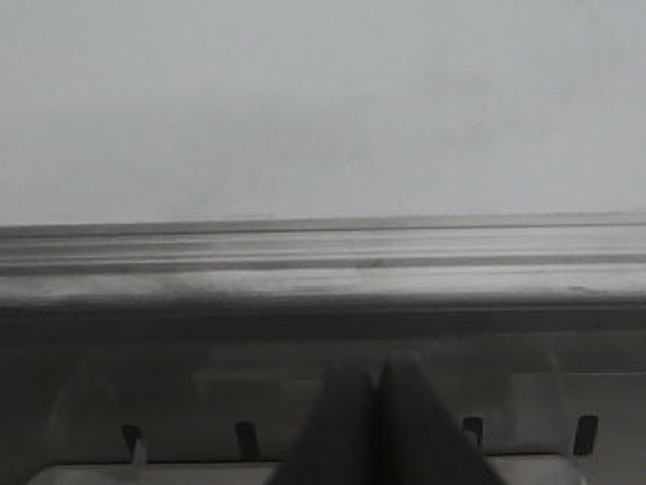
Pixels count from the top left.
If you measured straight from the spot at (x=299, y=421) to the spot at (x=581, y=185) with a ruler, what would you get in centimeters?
About 15.9 cm.
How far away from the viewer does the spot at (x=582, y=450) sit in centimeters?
About 31.3 cm.
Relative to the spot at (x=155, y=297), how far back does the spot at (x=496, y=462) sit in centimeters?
Something like 12.2 cm.
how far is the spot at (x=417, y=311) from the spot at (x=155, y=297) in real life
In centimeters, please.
Approximately 5.9 cm.
